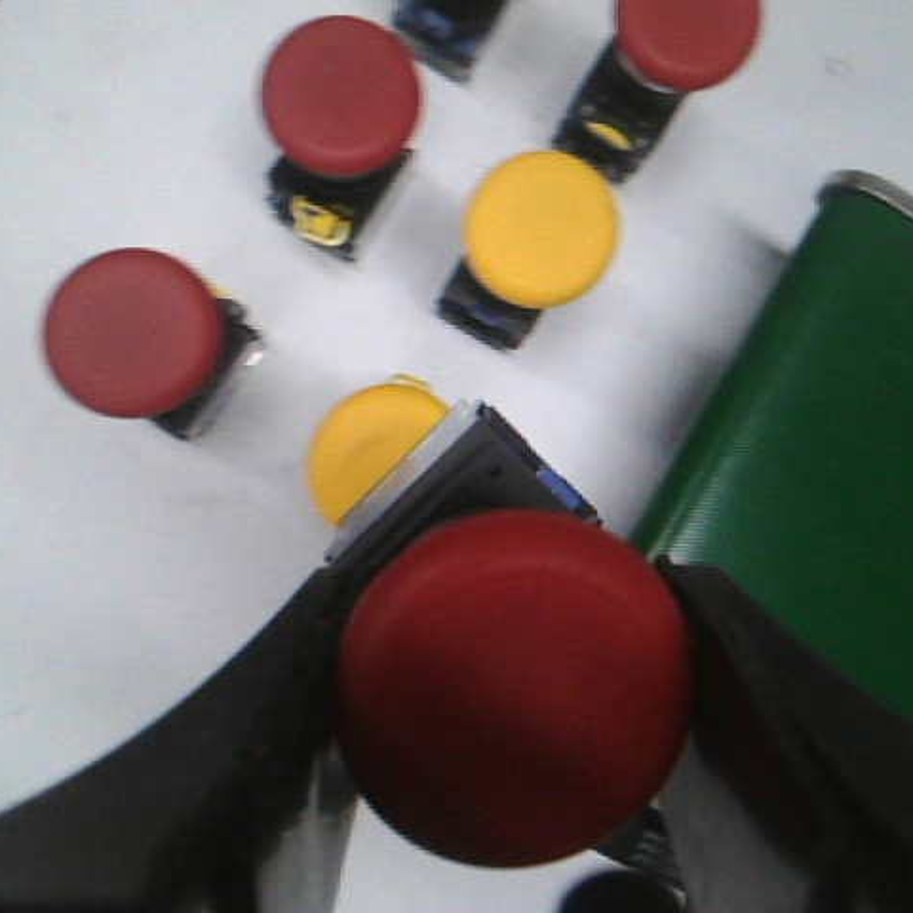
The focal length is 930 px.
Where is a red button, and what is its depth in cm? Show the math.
Pixel: (339, 86)
Opposite edges: (263, 96), (419, 96)
Size in pixels = 419 − 263 = 156 px
Real size ≈ 3.5 cm
Distance = focal length × real size ÷ size in pixels = 930 × 3.5 ÷ 156 = 20.9 cm
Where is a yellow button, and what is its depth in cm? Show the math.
Pixel: (541, 227)
Opposite edges: (541, 153), (541, 307)
Size in pixels = 307 − 153 = 154 px
Real size ≈ 3.7 cm
Distance = focal length × real size ÷ size in pixels = 930 × 3.7 ÷ 154 = 22.3 cm
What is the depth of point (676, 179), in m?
0.305
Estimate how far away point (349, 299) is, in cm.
28.9
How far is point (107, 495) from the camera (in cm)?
27.5
